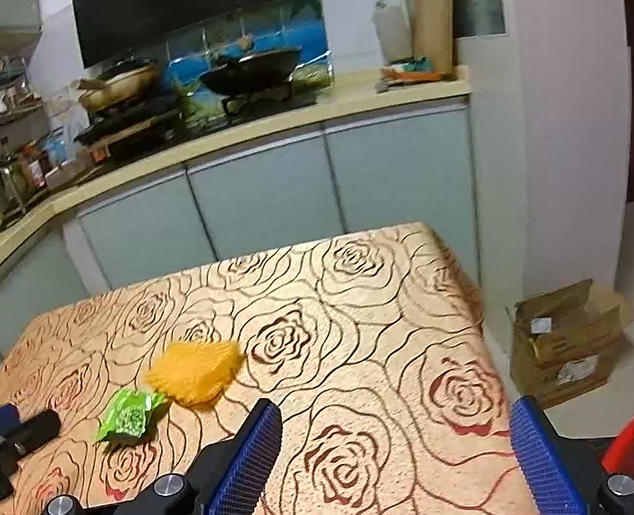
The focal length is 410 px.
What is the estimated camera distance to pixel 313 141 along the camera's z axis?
996mm

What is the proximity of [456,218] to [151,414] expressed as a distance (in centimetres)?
100.4

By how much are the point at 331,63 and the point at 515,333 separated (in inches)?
44.87

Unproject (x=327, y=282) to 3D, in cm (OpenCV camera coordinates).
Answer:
(1.0, 2.6, 41.8)

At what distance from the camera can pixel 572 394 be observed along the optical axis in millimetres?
883

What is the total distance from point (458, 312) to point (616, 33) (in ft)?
2.704

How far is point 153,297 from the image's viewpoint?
49.8 centimetres

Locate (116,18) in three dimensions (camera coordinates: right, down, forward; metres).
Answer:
(-0.761, -0.862, 1.150)

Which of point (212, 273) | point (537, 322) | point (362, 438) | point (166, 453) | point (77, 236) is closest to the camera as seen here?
point (362, 438)

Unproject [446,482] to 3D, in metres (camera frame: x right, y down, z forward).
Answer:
(0.069, 0.127, 0.194)

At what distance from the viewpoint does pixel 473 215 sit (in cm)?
111.2

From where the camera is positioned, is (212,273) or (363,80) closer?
(212,273)

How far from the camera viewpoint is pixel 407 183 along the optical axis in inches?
41.64

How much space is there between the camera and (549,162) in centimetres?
76.9

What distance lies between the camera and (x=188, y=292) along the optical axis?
1.581ft

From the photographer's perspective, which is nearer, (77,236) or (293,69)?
(77,236)

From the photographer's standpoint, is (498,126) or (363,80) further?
(363,80)

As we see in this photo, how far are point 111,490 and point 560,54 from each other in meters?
0.975

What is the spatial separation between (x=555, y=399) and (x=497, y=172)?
618mm

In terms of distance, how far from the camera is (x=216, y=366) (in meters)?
0.310

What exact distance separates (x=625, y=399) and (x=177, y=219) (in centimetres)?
131.9

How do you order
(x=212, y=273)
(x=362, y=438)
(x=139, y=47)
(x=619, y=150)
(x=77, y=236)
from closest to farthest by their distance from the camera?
(x=362, y=438) < (x=212, y=273) < (x=619, y=150) < (x=77, y=236) < (x=139, y=47)

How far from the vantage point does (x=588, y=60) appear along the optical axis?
2.154ft
